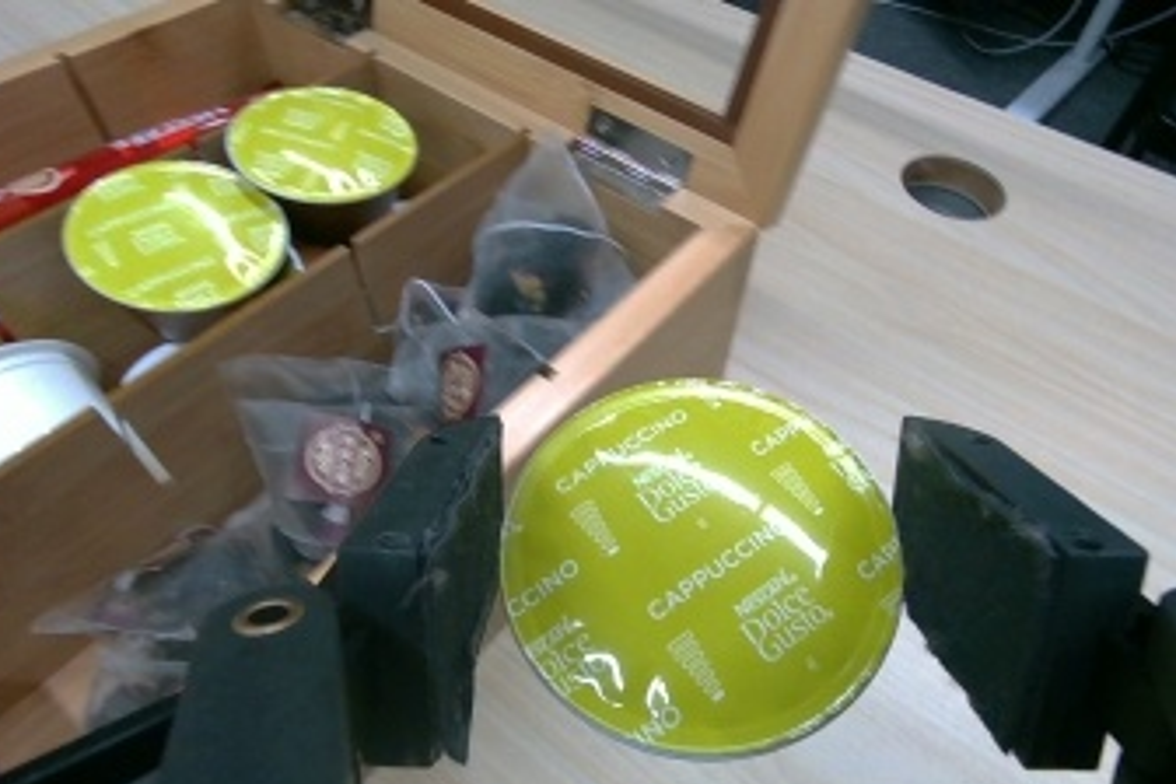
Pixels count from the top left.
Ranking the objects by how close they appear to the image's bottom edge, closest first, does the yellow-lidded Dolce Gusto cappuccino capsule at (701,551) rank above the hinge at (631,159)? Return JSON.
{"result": "yes"}

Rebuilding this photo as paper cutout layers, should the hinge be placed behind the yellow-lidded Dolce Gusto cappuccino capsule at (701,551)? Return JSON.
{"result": "yes"}

